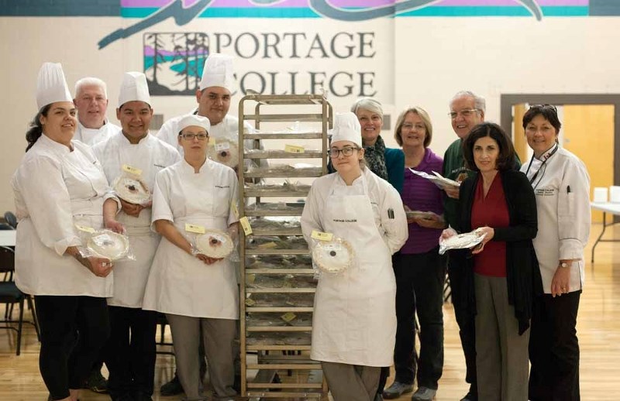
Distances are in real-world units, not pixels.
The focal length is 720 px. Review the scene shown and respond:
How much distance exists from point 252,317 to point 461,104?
168 cm

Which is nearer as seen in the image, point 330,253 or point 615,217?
point 330,253

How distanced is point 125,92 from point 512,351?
2.42 meters

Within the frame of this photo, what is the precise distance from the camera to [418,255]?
4.02 metres

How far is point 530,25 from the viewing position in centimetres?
1025

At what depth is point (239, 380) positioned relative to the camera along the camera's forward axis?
4.27m

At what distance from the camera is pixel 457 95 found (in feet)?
13.3

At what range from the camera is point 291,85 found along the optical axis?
34.3 feet

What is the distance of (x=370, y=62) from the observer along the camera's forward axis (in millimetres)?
10477

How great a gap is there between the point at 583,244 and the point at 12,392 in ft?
11.0

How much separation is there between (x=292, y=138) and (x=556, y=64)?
7568mm

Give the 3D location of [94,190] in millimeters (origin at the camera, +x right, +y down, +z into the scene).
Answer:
(-1094, -49, 3658)

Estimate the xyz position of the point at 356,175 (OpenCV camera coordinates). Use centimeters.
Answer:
(22, -12, 347)

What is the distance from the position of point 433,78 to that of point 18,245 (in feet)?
25.1

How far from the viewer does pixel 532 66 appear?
1030 centimetres

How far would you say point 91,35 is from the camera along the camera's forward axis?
407 inches

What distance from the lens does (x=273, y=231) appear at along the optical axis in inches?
153

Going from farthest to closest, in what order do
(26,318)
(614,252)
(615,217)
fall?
(615,217) > (614,252) > (26,318)

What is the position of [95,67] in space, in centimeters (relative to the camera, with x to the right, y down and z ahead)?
(-309, -191, 1036)

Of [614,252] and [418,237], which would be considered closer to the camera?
[418,237]

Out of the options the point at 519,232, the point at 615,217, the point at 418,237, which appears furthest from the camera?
the point at 615,217

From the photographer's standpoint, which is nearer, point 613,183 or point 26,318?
point 26,318

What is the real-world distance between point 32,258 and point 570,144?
10401 mm
